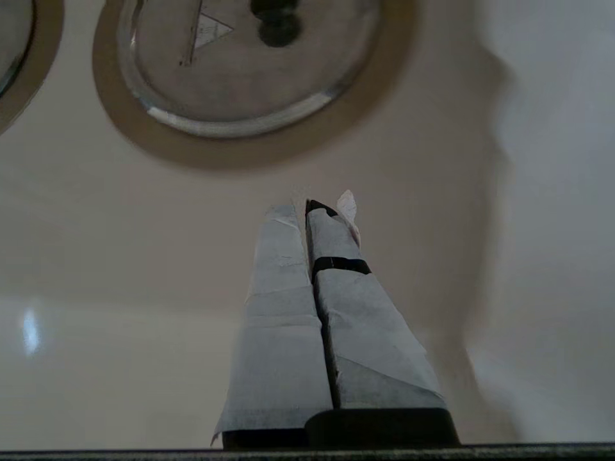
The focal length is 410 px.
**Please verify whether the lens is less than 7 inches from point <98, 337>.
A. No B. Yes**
A

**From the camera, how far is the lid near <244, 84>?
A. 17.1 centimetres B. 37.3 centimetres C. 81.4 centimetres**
B

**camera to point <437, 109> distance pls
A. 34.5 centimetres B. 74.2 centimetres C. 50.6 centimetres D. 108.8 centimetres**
A

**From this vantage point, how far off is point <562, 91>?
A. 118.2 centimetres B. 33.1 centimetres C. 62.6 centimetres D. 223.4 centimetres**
B

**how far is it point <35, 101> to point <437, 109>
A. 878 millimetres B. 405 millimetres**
B

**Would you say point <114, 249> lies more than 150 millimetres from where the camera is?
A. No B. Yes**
B

